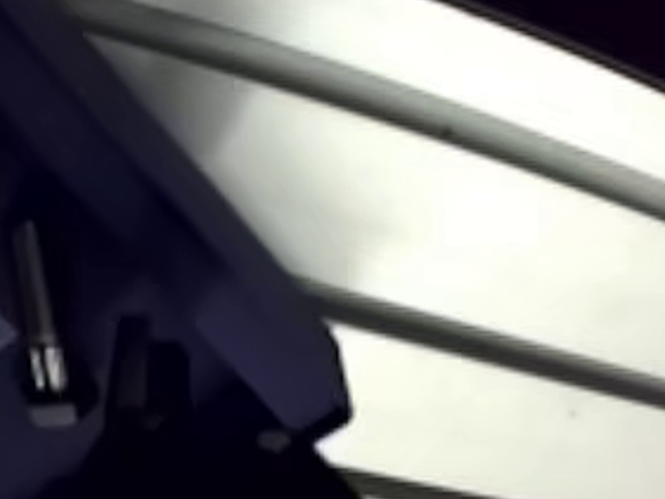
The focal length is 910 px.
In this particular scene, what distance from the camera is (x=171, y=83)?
0.185 metres

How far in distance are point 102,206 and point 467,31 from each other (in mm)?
84

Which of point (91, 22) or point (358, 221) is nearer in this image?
point (91, 22)

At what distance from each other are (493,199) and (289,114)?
51mm

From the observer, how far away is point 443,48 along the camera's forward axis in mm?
189

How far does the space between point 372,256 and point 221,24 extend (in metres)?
0.063

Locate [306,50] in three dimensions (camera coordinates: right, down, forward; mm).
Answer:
(-5, -41, 186)

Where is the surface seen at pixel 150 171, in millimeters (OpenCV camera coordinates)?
(-33, -14, 163)

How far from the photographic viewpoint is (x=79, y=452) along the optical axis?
8.53 inches

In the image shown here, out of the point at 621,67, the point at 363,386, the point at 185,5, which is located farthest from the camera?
the point at 363,386

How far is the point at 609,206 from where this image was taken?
0.692 ft

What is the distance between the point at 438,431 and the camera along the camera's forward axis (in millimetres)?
234

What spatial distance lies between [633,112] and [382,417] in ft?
0.322

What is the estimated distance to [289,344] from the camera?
0.181 m

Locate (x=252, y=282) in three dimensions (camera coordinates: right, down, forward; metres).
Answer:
(-0.016, 0.006, 0.178)

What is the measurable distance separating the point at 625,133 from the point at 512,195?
3.1 cm

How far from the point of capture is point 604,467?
0.248m

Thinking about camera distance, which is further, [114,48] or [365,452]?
[365,452]

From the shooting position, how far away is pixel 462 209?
207 mm

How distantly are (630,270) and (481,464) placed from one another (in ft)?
0.218

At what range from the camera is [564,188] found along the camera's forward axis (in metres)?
0.207

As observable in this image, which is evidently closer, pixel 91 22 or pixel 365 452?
pixel 91 22

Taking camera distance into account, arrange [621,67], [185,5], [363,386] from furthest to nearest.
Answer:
[363,386] > [621,67] > [185,5]
